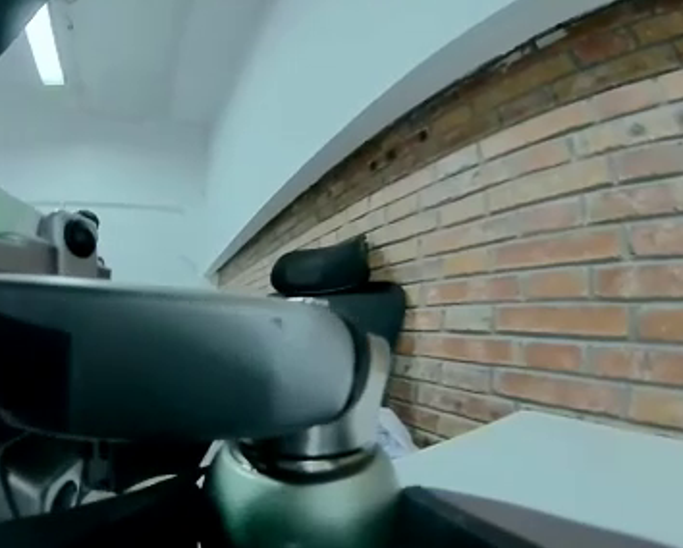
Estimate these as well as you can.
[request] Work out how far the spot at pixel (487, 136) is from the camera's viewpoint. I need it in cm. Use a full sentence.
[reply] The estimated depth of the spot at pixel (487, 136) from the camera is 60.8 centimetres.
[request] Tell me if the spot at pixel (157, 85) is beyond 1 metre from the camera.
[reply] yes
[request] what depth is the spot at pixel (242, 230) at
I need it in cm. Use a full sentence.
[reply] Measured from the camera, the spot at pixel (242, 230) is 164.0 centimetres away.
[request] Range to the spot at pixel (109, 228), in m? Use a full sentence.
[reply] Measured from the camera, the spot at pixel (109, 228) is 2.417 metres away.
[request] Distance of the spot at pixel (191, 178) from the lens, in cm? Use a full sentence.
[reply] The camera sees the spot at pixel (191, 178) at a depth of 312.0 centimetres.
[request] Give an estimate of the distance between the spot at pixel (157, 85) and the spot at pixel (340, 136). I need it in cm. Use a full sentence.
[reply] The estimated distance from the spot at pixel (340, 136) to the spot at pixel (157, 85) is 303.8 centimetres.
